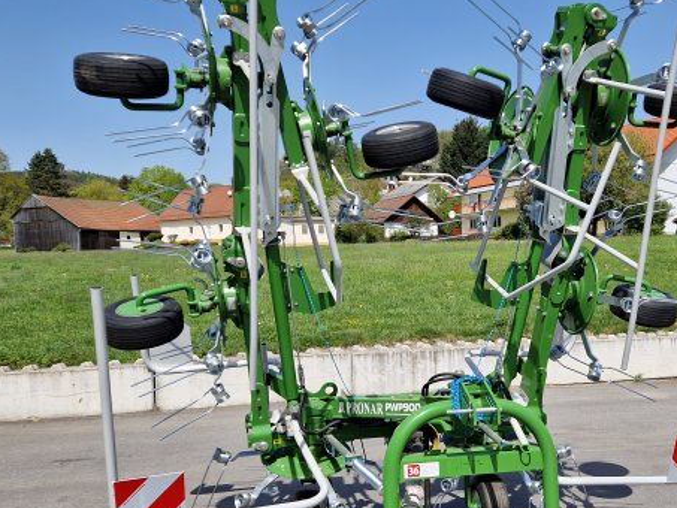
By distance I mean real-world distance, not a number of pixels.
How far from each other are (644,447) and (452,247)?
26218mm

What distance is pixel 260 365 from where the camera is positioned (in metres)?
5.23

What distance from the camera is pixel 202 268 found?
4.90 m

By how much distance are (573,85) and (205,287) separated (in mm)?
2831

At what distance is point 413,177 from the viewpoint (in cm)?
479

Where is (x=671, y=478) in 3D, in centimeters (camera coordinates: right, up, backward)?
(219, -148, -458)

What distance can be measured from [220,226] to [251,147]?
166 cm

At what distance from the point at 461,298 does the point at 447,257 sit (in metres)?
10.1

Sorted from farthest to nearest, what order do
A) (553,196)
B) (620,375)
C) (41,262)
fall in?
(41,262), (620,375), (553,196)

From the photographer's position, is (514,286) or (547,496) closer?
(547,496)

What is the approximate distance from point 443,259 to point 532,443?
2105cm

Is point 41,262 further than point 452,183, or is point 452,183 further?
point 41,262

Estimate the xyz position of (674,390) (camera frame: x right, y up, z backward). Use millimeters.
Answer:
(5095, -2067, -10605)

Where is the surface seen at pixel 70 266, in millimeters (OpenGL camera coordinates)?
(-10449, -558, -30373)

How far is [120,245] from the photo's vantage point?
196 inches

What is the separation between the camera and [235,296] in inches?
196

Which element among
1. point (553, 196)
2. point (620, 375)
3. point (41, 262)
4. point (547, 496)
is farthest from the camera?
point (41, 262)

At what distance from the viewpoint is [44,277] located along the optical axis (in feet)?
83.7

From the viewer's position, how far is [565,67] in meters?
4.80

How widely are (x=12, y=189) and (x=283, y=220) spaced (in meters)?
75.2

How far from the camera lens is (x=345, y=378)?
35.8 ft

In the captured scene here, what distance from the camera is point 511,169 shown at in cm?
501

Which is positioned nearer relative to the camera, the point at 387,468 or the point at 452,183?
the point at 387,468
